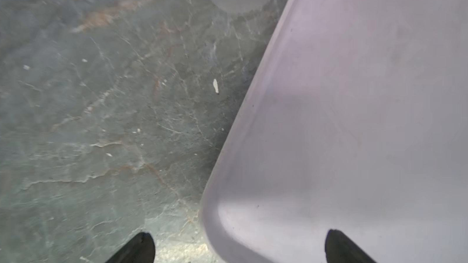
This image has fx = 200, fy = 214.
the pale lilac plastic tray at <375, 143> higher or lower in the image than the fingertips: Higher
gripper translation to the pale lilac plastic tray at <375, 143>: Right by 3.5 inches, up by 0.9 inches and forward by 1.8 inches
